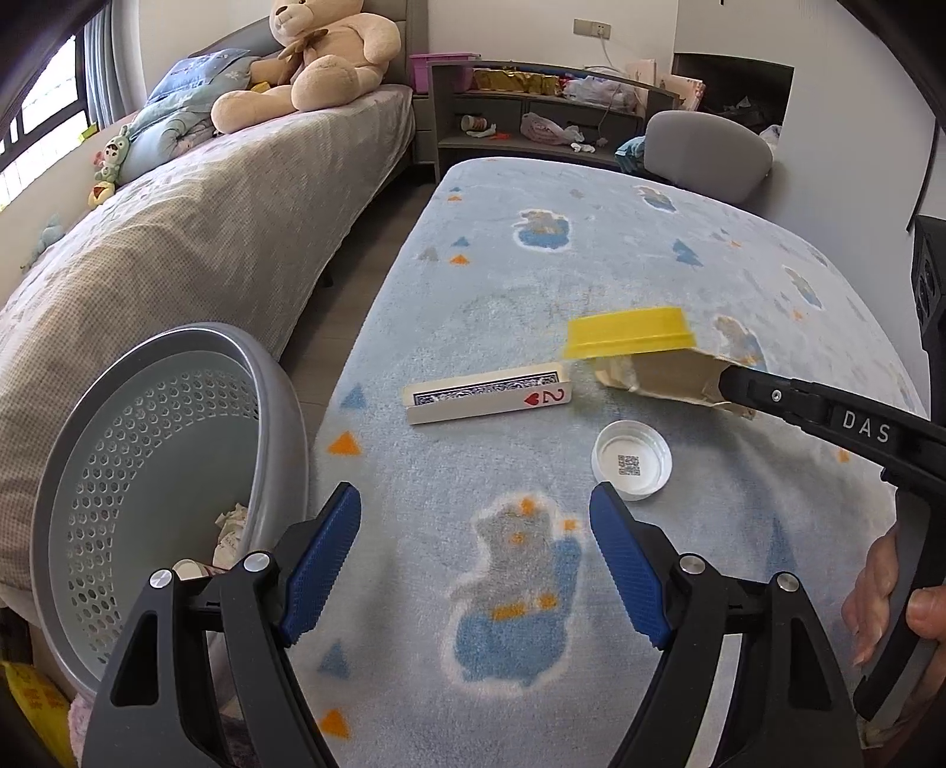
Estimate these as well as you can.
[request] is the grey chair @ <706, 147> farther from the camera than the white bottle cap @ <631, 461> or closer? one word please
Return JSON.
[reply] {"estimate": "farther"}
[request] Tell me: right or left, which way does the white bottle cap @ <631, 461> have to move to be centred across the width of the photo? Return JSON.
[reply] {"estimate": "left"}
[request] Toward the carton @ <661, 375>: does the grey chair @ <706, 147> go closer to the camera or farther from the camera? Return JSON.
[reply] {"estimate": "closer"}
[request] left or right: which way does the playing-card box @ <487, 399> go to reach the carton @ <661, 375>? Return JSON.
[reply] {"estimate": "right"}
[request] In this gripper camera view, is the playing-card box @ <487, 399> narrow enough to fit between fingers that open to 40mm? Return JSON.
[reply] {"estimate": true}
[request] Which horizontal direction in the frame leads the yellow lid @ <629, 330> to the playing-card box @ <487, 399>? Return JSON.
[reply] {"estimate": "left"}
